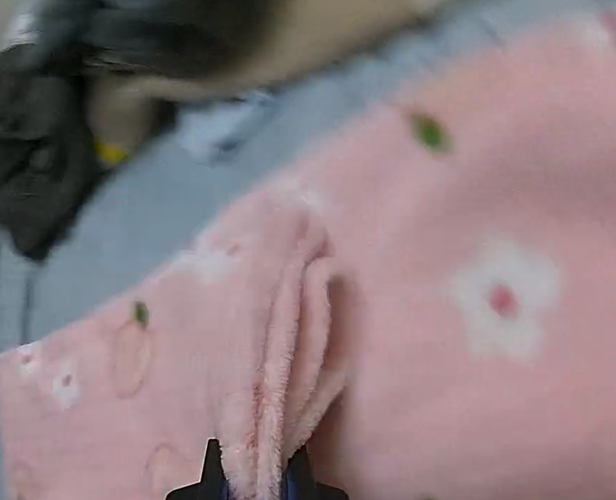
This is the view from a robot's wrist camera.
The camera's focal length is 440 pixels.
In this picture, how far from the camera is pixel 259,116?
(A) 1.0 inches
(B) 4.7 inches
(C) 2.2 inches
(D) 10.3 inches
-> D
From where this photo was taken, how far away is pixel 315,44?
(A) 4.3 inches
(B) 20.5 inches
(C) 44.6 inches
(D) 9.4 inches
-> D
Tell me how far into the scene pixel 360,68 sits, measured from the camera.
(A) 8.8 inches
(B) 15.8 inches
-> A
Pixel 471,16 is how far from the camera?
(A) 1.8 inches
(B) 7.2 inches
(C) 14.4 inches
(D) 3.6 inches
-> B
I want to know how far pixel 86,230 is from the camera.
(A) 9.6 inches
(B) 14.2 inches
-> B
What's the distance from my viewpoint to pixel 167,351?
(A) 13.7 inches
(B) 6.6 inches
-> B
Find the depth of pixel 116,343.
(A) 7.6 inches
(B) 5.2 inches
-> A
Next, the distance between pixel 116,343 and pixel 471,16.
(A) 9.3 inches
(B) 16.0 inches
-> A
